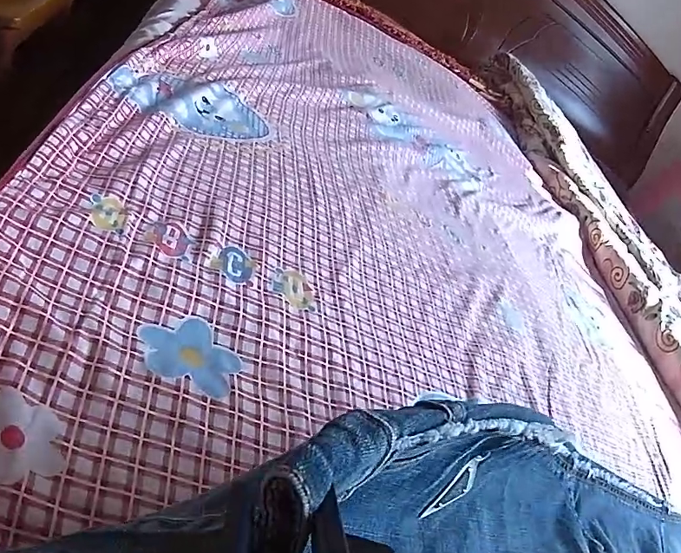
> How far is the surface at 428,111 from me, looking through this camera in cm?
Depth: 96.7 cm.
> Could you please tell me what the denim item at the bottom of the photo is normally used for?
Wearing as clothing
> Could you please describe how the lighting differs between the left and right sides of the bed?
The right side is brightly lit and washed out, while the left side is more shaded.
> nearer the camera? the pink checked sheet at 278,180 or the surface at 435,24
The pink checked sheet at 278,180 is nearer.
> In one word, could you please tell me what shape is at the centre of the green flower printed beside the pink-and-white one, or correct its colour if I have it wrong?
Blue
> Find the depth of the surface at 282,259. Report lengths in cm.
I'd estimate 38.2 cm.
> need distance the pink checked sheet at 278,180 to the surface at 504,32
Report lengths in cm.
I get 145.9 cm.
